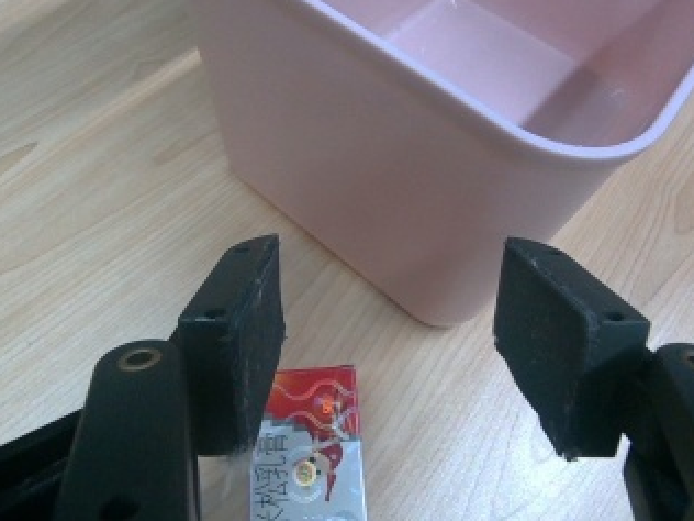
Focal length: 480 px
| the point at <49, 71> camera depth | 267 mm |
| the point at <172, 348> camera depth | 72 mm |
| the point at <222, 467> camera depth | 184 mm |
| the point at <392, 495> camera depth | 183 mm |
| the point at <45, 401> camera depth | 189 mm |
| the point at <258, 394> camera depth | 85 mm |
